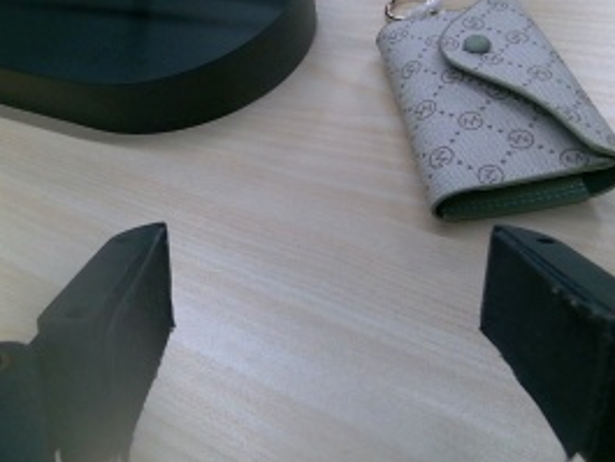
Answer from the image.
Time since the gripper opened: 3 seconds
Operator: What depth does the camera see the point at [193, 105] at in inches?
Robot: about 8.8 inches
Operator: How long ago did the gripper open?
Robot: 3 seconds ago
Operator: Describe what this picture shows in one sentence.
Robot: Two dark gripper fingers are open over a pale wood-grain surface, with a grey patterned pouch at the upper right and part of a black rounded object at the upper left.
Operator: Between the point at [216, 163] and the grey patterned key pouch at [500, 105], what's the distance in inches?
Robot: about 4.5 inches
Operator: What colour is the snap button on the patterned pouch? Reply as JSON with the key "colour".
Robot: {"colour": "green"}
